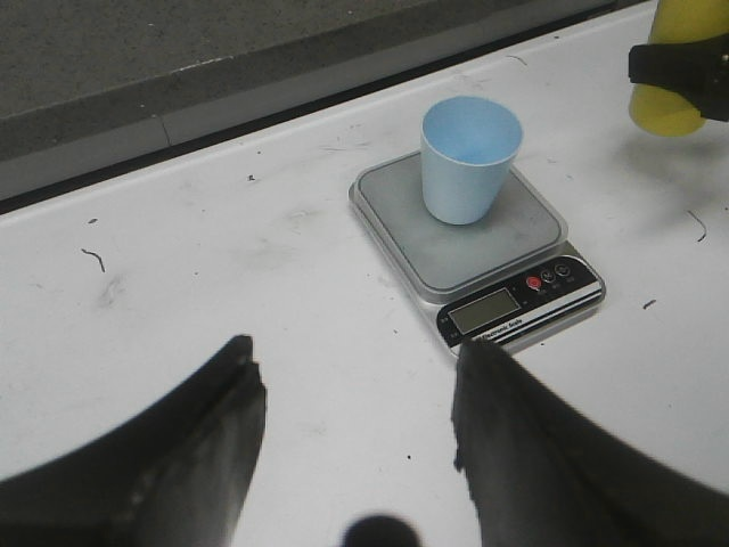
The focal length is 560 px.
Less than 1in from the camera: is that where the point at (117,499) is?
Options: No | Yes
No
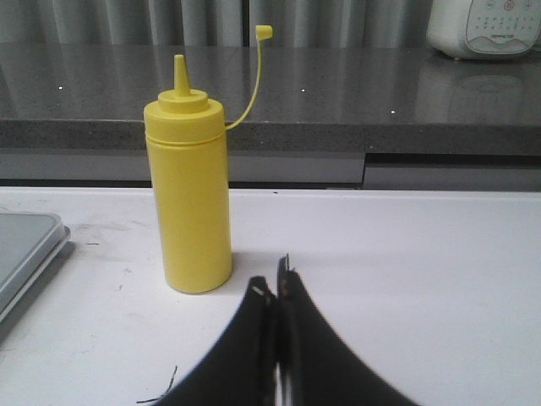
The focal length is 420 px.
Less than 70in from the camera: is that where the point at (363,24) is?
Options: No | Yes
Yes
